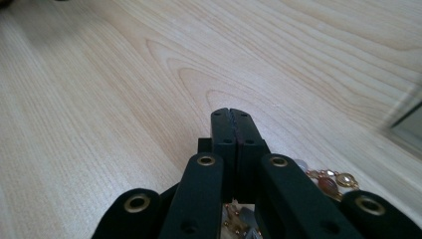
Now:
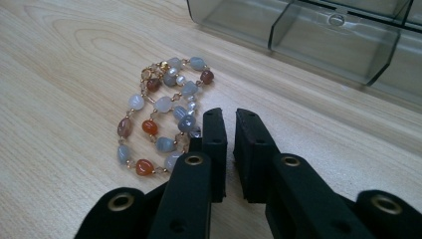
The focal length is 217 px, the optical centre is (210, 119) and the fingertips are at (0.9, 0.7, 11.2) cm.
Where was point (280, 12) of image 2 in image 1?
out of view
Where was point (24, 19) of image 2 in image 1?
[145, 58]
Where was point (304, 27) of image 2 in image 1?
out of view
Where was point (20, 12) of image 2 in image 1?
[141, 47]
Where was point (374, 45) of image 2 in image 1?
out of view
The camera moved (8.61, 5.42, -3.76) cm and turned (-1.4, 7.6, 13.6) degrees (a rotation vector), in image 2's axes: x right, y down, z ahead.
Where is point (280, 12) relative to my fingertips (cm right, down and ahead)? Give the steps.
Same point in image 1: out of view, so can't triangulate
Estimated depth ≈ 16.5 cm
Right of the camera = (x − centre x) × depth ÷ focal length = (280 − 210) × 16.5 ÷ 217 = 5.3 cm
Down from the camera = (y − centre y) × depth ÷ focal length = (12 − 119) × 16.5 ÷ 217 = -8.1 cm
From the fingertips = (right, down, depth) − fingertips = (5.3, -8.1, 16.5) − (0.9, 0.7, 11.2) = (4.4, -8.8, 5.3) cm
Is that point where the fingertips would close? no
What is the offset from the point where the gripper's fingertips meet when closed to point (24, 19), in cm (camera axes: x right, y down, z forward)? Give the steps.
Same point in image 1: (145, 58)
Lens distortion: small
With the camera's turn undone = (145, 58) rotated by (1.4, -7.6, -13.6) degrees = (98, 70)
Shift in x = 98 − 24 = 74 px
Pixels from centre = 98 − 210 = -112 px
Depth = (focal length × move right − pixels from centre × move ahead) ÷ shift = (217 × 8.61 − (-112) × (-3.76)) ÷ 74 = (1868.37 − 421.12) ÷ 74 = 1447.25 ÷ 74 = 19.6 cm
Right of the camera ≈ -17.0 cm
Down from the camera ≈ -9.1 cm
From the fingertips = (right, down, depth) − fingertips = (-17.0, -9.1, 19.6) − (0.9, 0.7, 11.2) = (-17.9, -9.8, 8.4) cm
Is that point where the fingertips would close? no
